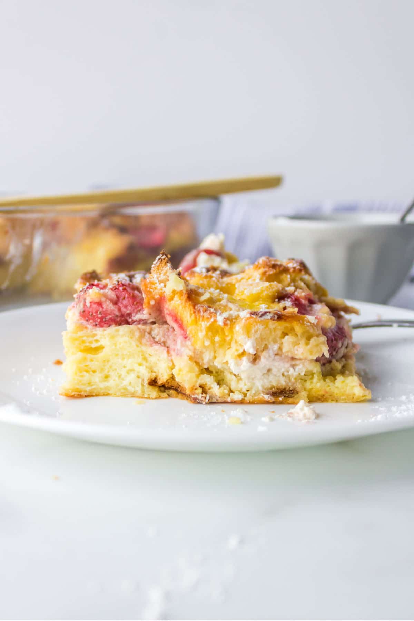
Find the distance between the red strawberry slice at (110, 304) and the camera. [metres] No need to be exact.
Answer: 0.35 metres
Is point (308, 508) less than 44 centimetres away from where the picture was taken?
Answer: yes
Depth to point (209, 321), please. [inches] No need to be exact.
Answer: 13 inches
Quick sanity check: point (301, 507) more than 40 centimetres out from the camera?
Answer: no
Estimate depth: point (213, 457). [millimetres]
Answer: 304 millimetres
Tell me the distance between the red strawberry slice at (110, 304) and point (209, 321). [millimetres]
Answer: 38 millimetres
